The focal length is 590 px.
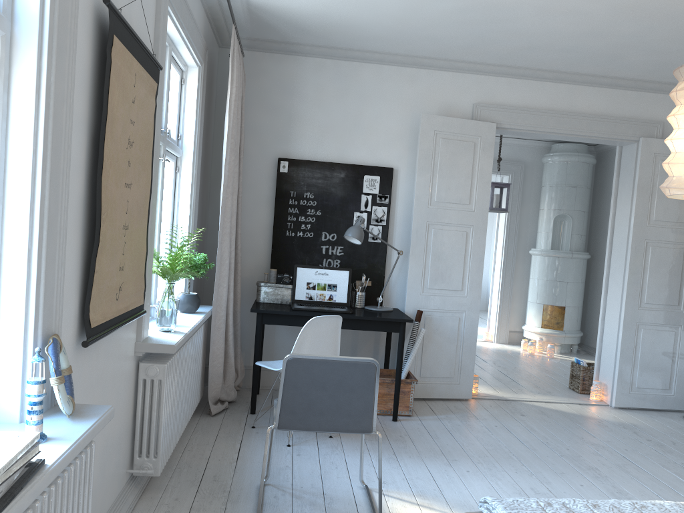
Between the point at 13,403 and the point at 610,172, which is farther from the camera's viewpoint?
the point at 610,172

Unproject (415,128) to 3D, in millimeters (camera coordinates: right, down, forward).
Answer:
(615, -1157, 4938)

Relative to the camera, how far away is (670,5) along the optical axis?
348 cm

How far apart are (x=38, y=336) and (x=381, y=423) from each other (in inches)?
118

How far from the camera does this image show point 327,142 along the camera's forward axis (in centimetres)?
488

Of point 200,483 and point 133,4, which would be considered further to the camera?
point 200,483

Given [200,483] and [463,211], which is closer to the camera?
[200,483]

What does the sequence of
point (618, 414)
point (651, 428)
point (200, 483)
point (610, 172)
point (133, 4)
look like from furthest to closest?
point (610, 172) → point (618, 414) → point (651, 428) → point (200, 483) → point (133, 4)

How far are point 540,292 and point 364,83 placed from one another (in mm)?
4200

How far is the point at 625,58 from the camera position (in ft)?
14.7

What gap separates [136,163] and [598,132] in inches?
160

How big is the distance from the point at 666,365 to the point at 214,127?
14.3 feet

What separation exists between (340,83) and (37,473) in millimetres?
4123

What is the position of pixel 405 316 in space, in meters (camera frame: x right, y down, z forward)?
(0.46, 0.37, 4.36)

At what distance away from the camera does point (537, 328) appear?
7.78m

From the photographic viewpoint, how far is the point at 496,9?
3.74m

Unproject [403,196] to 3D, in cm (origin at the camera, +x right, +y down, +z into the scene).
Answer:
(51, -59, 496)

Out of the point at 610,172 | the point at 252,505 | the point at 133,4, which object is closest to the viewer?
the point at 133,4

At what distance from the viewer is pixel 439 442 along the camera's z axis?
12.9 ft

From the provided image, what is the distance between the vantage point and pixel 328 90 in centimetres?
486

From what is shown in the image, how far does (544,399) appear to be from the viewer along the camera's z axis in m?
5.25

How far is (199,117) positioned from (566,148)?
5400 mm

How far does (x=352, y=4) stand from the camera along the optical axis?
384 cm
